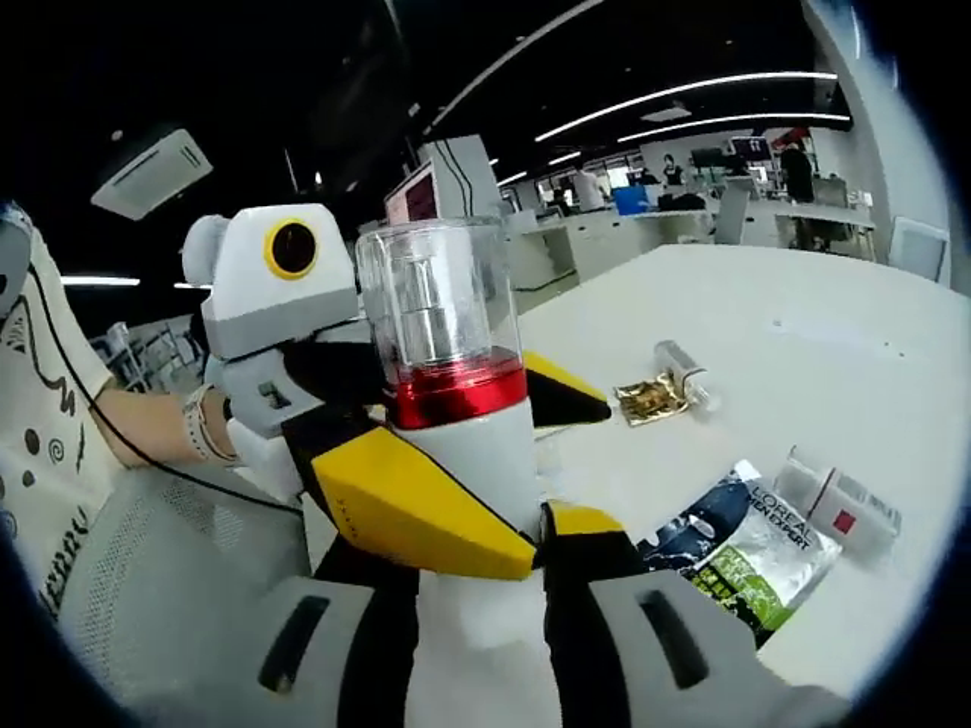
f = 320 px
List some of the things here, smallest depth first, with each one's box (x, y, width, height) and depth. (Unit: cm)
clear plastic bottle: [654, 340, 68, 74]; 24.5 cm
gold foil packet: [614, 372, 75, 54]; 28.9 cm
computer monitor: [385, 162, 53, 62]; 65.1 cm
blue box: [613, 185, 36, 30]; 218.8 cm
computer monitor: [692, 147, 33, 21]; 309.5 cm

